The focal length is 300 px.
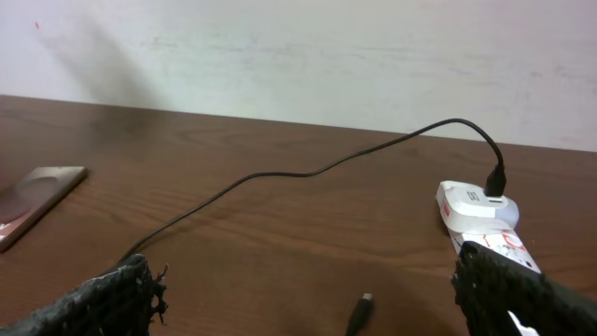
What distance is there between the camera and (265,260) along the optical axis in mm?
312

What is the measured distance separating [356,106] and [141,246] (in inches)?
17.08

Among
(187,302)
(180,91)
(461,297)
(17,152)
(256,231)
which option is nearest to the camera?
(461,297)

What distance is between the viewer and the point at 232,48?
0.574 metres

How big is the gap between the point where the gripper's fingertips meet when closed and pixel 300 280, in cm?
21.1

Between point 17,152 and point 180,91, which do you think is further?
point 180,91

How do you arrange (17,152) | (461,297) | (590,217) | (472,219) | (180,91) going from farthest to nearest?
(180,91)
(17,152)
(590,217)
(472,219)
(461,297)

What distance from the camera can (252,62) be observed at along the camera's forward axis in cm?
58.0

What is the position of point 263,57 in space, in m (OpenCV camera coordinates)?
(-0.061, -0.206, 0.571)

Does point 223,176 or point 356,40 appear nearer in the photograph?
point 223,176

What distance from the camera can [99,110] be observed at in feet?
2.217

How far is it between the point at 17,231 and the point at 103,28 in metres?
0.452

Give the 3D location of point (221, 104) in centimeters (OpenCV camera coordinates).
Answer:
(-15.6, -13.2, 63.9)

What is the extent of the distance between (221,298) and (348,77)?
1.427 ft

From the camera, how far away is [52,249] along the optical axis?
12.64 inches

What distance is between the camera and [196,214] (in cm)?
37.4

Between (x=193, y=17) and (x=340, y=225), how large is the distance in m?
0.468

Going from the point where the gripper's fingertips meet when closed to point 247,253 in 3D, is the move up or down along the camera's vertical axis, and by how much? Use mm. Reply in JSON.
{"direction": "down", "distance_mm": 57}

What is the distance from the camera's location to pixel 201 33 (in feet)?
1.875

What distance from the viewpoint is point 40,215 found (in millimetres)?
360

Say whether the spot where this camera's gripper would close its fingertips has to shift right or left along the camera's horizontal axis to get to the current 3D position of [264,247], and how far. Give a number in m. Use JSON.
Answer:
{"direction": "left", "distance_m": 0.034}

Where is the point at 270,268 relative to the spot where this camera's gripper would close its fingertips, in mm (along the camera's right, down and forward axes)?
(-26, 67, 209)

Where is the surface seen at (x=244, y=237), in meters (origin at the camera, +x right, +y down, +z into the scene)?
(-0.057, 0.080, 0.341)

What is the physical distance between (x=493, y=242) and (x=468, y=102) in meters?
0.327

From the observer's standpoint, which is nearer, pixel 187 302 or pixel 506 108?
pixel 187 302

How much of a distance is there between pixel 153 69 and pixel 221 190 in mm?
371

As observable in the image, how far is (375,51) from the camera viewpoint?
52.7 cm
